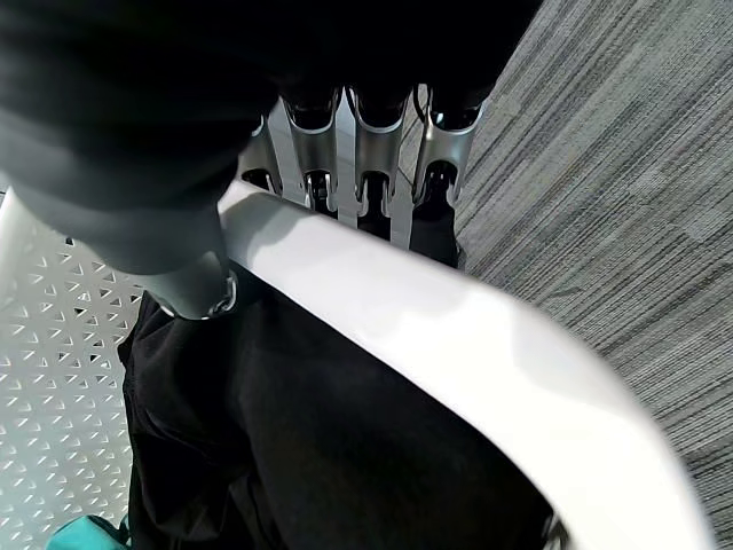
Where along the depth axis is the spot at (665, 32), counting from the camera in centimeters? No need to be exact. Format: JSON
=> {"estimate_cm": 60}
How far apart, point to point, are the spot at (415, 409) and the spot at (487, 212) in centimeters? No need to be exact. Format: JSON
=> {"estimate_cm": 86}
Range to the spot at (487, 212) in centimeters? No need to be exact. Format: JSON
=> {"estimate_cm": 86}
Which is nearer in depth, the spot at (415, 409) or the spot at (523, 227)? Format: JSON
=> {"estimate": "spot at (415, 409)"}
